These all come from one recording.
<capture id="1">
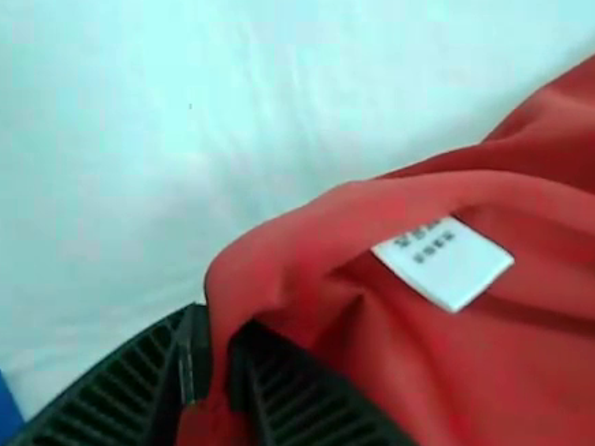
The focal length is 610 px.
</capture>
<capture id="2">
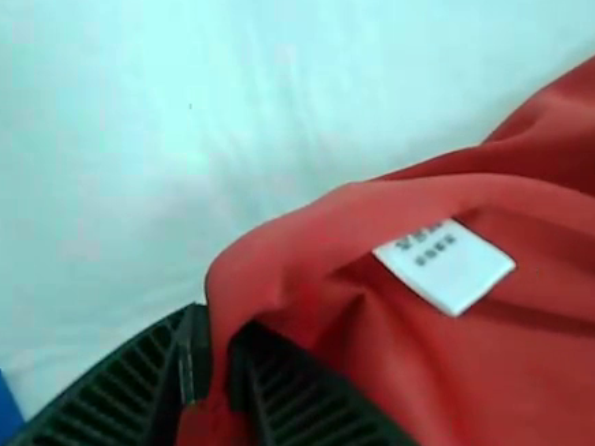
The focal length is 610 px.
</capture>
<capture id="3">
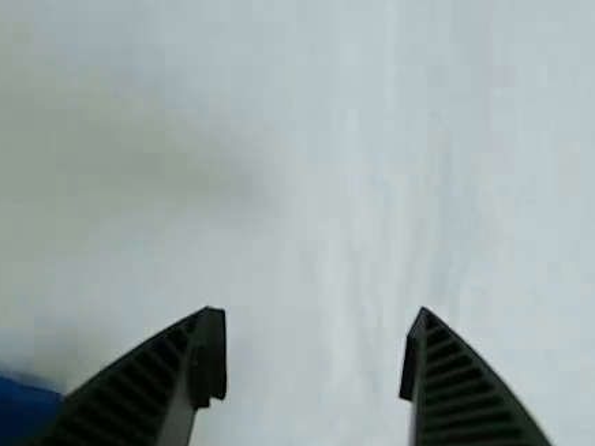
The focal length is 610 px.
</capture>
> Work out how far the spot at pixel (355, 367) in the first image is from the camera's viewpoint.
approximately 143 mm
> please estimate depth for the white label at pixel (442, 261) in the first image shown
approximately 139 mm
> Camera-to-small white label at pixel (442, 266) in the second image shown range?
approximately 138 mm
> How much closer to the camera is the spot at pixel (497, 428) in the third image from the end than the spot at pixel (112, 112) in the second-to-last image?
24 mm
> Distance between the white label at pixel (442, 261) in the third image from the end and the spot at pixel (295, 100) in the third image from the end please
approximately 54 mm
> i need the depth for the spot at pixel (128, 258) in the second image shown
approximately 171 mm
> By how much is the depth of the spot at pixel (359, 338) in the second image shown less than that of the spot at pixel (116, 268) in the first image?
29 mm
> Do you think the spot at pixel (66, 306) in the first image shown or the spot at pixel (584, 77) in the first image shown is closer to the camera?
the spot at pixel (584, 77) in the first image shown
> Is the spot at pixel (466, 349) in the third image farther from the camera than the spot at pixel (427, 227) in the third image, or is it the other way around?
the spot at pixel (427, 227) in the third image
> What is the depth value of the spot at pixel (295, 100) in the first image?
approximately 157 mm
